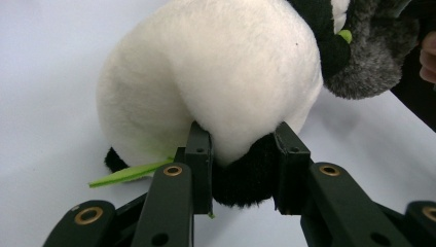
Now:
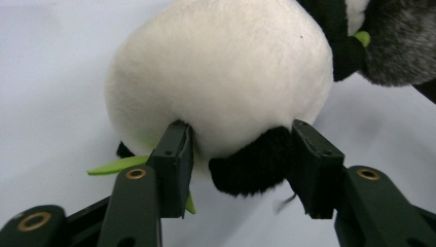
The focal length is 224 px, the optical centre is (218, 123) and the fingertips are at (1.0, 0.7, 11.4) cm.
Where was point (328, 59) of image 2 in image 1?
[317, 65]
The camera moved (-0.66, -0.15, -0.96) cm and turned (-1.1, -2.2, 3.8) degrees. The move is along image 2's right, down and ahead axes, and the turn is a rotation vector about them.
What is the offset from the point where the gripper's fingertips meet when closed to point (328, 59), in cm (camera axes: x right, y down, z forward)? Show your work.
In image 1: (317, 65)
Lens distortion: small
Corrected for the turn = (317, 65) rotated by (1.1, 2.2, -3.8) degrees = (324, 52)
Parallax in y = 52 - 59 = -7 px, too small to triangulate
Depth by eye ≈ 12.7 cm
Right of the camera = (x - centre x) × depth / focal length = (328 - 218) × 12.7 / 224 = 6.2 cm
Down from the camera = (y - centre y) × depth / focal length = (59 - 123) × 12.7 / 224 = -3.6 cm
From the fingertips = (right, down, depth) - fingertips = (6.2, -3.6, 12.7) - (1.0, 0.7, 11.4) = (5.2, -4.3, 1.3) cm
Would closing now pinch that exact spot? no
